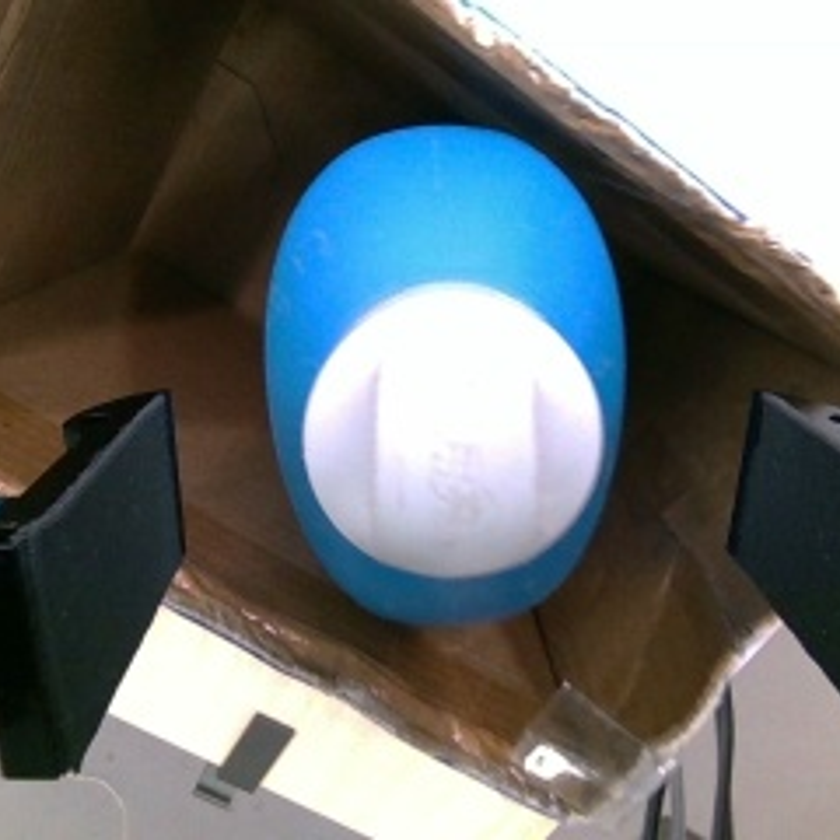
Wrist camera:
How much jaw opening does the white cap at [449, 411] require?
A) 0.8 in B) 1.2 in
B
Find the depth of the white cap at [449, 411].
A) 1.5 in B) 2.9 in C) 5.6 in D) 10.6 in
B
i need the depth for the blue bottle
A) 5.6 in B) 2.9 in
B
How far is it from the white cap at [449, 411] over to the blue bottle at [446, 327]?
0.3 in
